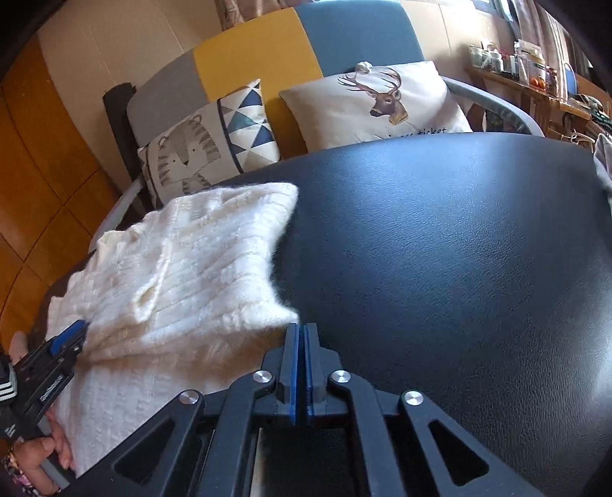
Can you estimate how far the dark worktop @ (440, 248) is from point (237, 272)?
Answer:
13.1 cm
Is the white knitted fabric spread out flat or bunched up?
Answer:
It is bunched up, with folds in it and part of it hanging over the edge.
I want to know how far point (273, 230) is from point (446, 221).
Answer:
12.9 cm
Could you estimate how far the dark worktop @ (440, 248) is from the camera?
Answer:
13.6 cm
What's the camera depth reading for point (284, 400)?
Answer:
7.1 cm
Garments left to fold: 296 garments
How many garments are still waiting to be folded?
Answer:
There are 296 garments left to fold.
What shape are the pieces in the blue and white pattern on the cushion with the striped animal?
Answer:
They are triangles.
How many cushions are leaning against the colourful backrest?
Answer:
There are two cushions leaning against it.
